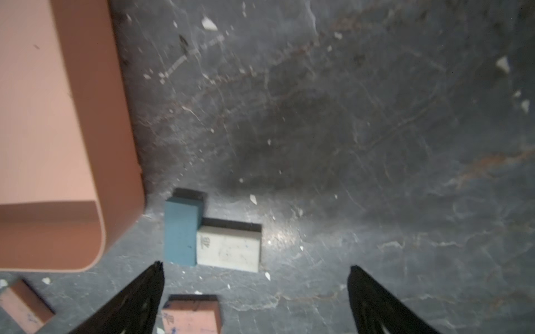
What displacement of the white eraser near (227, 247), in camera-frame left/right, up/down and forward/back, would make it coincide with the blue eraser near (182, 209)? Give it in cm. 3.0 cm to the left, 2.5 cm up and 0.1 cm back.
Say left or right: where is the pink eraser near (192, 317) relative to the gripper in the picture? Left.
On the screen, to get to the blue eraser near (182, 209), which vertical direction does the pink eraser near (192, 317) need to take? Up.
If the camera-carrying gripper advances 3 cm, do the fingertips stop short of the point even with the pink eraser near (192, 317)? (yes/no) No.
